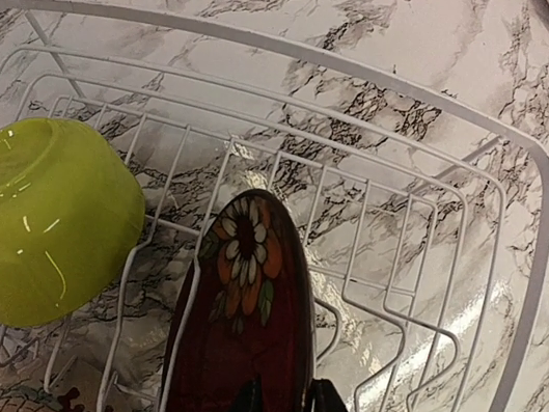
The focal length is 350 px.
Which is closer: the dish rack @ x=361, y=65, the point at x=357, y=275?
Out of the dish rack @ x=361, y=65 and the point at x=357, y=275, closest to the camera is the dish rack @ x=361, y=65.
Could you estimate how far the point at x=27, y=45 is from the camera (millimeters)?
The distance from the camera to the point at x=27, y=45 is 234 millimeters.
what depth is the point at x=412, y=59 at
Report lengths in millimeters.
From the lens, the point at x=412, y=59 is about 255 millimeters away.
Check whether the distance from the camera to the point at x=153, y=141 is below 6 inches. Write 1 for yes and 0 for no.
0
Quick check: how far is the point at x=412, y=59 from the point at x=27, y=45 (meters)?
A straight line from the point at x=412, y=59 to the point at x=27, y=45 would be 0.332 meters long.
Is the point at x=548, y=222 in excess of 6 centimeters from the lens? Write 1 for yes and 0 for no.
1
